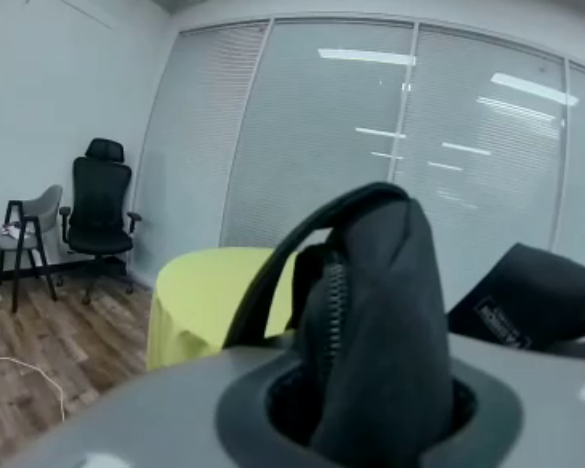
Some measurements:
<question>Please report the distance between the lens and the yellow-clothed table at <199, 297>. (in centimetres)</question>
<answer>74.8 cm.</answer>
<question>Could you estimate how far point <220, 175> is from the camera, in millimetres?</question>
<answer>1755 mm.</answer>
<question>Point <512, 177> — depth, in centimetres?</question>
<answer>101.1 cm.</answer>
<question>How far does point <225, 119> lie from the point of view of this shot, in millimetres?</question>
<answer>1712 mm.</answer>
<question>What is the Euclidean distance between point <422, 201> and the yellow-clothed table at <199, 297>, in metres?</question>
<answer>1.194 m.</answer>
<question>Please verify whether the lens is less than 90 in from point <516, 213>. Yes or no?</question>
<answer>Yes.</answer>
